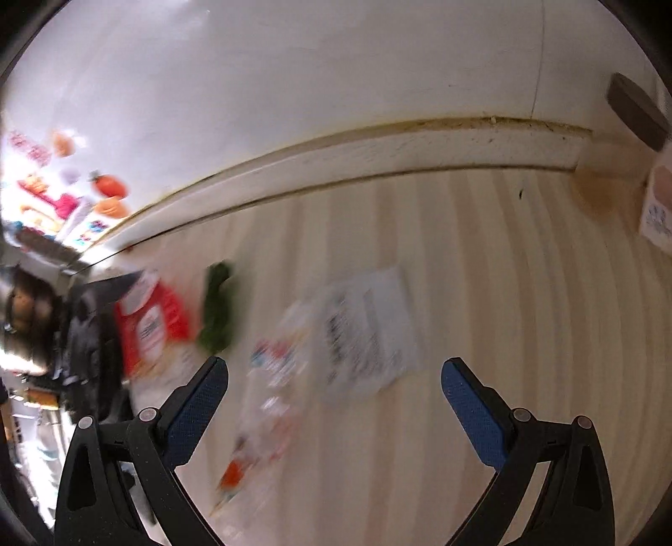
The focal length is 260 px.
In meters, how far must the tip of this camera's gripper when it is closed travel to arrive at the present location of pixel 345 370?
0.050

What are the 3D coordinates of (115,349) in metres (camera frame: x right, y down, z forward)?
(-0.291, 0.085, 0.248)

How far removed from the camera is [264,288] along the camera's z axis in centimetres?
21.4

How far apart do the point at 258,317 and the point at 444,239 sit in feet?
0.516

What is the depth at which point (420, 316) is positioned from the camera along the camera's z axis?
16.7 cm

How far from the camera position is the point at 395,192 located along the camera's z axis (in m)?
0.198

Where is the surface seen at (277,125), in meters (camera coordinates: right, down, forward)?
(-0.041, -0.117, 0.162)

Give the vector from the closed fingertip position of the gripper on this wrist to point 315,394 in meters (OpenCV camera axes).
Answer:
(-0.015, 0.041, 0.045)

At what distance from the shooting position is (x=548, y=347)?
12.9 cm

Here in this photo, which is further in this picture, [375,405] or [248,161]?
[248,161]

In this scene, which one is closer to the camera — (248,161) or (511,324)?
(511,324)

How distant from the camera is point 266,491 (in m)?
0.162

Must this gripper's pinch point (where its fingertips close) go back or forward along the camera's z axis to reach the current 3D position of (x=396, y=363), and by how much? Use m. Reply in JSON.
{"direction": "forward", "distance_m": 0.034}

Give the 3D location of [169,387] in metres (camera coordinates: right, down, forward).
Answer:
(-0.164, 0.102, 0.207)

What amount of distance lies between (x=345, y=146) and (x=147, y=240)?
33.3 centimetres

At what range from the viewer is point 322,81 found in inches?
4.92

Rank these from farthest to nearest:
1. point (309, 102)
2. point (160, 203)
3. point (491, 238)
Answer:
point (160, 203), point (491, 238), point (309, 102)

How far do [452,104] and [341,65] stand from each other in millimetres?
77

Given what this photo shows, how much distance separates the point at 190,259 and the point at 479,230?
11.25 inches

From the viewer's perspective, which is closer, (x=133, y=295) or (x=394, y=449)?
(x=394, y=449)

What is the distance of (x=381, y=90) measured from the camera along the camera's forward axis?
0.130m

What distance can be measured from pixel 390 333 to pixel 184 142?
222 mm

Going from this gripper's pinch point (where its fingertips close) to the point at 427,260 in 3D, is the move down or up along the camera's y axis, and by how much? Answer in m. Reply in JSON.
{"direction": "up", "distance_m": 0.054}

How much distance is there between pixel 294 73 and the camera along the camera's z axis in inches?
4.65

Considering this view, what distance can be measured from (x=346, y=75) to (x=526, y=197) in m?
0.162

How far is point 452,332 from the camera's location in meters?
0.157

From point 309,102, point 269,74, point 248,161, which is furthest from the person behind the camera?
point 248,161
